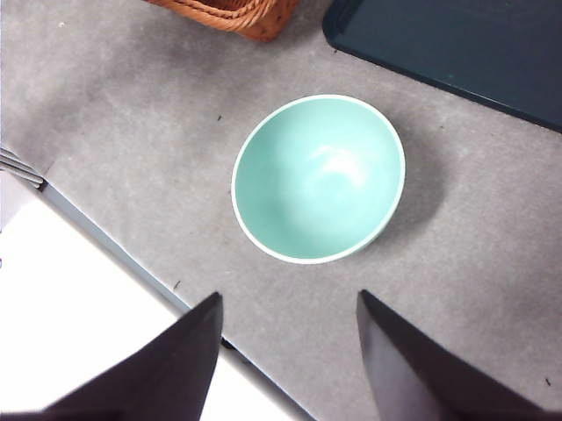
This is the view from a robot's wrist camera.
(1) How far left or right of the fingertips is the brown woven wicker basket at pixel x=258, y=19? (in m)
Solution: left by 0.024 m
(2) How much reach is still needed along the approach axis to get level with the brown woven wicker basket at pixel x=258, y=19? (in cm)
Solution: approx. 25.0 cm
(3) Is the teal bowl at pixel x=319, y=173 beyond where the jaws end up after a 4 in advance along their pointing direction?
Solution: yes
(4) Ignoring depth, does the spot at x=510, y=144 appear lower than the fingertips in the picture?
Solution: no
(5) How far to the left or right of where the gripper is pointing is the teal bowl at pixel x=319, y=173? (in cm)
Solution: right by 2.5 cm
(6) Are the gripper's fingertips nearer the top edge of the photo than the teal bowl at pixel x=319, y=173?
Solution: no
